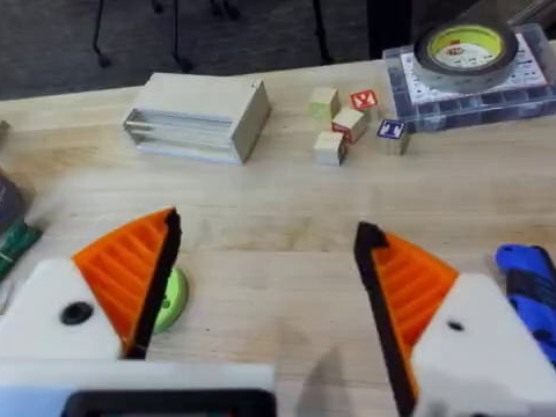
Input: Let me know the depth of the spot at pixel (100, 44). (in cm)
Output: 257.5 cm.
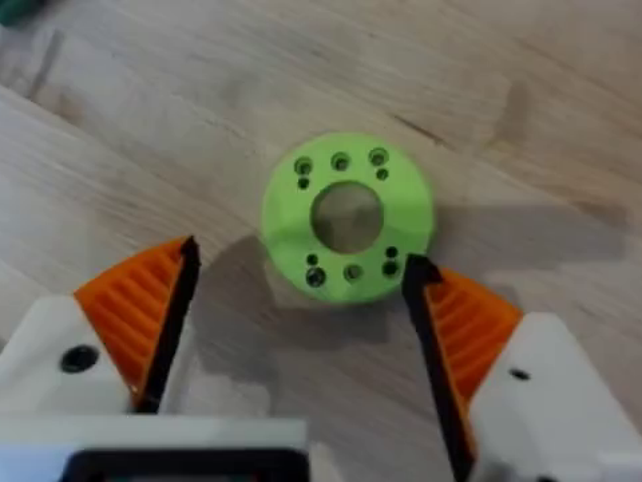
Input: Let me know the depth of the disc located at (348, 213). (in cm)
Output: 26.4 cm.
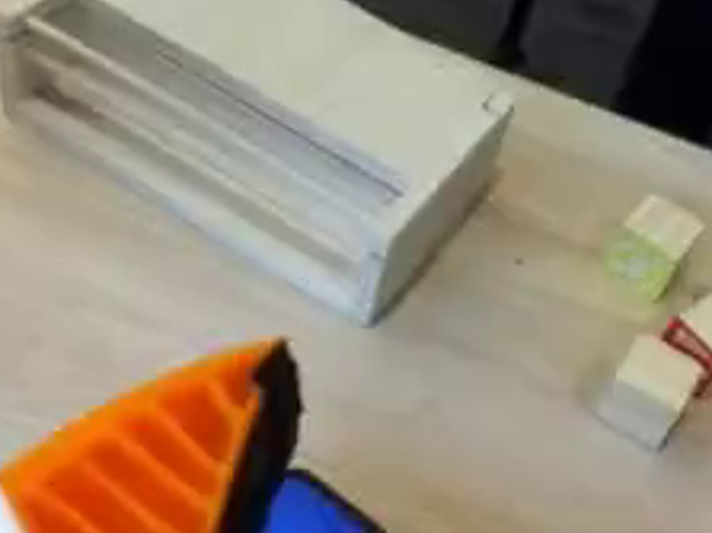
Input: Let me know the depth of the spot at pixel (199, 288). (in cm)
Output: 48.3 cm.
